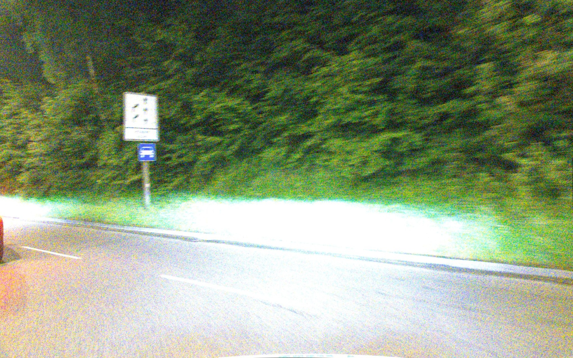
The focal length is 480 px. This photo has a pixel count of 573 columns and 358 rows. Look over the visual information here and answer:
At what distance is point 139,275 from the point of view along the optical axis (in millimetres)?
8068

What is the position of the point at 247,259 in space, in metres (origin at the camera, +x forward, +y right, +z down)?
(9.71, -0.89, 1.60)

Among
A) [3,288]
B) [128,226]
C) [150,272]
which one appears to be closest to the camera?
[3,288]

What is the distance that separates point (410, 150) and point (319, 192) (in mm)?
3122

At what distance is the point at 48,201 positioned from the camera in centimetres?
2441

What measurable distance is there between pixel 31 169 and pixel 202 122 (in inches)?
526

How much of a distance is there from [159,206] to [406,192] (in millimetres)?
7855

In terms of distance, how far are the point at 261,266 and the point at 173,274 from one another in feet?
5.23

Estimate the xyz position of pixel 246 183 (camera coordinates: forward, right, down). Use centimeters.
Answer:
(1683, -156, 26)

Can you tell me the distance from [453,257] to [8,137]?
2651 centimetres

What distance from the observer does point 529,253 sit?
25.7 ft

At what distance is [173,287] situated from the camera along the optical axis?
277 inches

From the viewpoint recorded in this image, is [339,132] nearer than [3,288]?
No

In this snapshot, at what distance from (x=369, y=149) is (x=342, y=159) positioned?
76cm

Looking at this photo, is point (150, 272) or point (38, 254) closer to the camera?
point (150, 272)

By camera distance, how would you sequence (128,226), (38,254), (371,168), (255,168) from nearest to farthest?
(38,254) < (371,168) < (128,226) < (255,168)

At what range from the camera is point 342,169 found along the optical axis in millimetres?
14860

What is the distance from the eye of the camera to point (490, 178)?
9778 mm

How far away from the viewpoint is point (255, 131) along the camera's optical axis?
56.1 ft

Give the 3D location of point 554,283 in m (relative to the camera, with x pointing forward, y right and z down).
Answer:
(6.98, 3.81, 1.48)

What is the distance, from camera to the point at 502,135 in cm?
1073

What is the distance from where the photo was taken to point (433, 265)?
8522 millimetres
